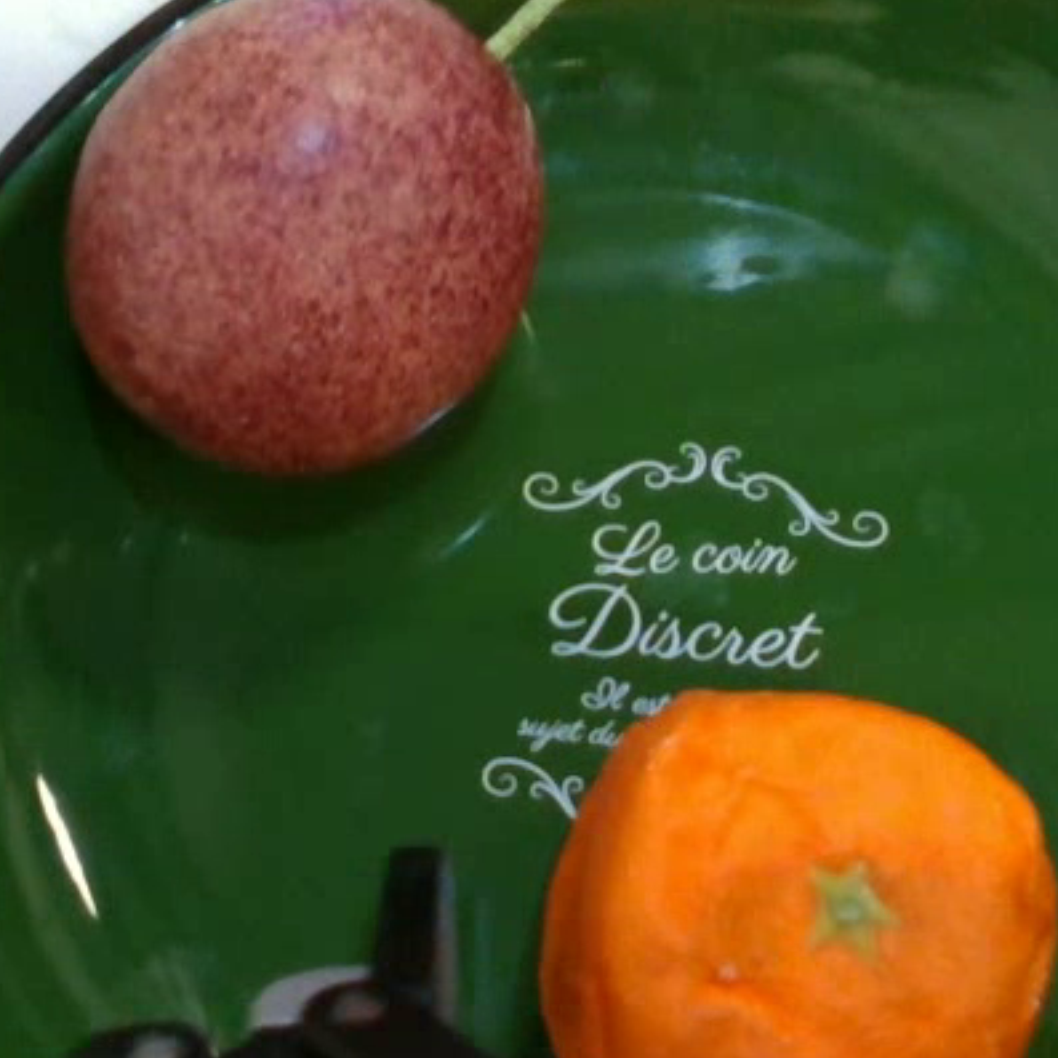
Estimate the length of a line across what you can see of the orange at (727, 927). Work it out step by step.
Physical size ~ 6.0 cm
Edges: (543, 923), (1057, 935)
Apparent size = sqrt((1057 - 543)**2 + (935 - 923)**2) = 514 px
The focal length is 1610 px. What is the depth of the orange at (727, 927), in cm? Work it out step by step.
Distance from the camera = focal length * physical size / apparent size = 1610 * 6.0 / 514 = 18.8 cm
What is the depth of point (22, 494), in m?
0.231
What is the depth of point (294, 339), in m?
0.200
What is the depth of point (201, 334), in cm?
20.0
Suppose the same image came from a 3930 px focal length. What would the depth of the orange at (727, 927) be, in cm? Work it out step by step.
Distance from the camera = focal length * physical size / apparent size = 3930 * 6.0 / 514 = 45.9 cm
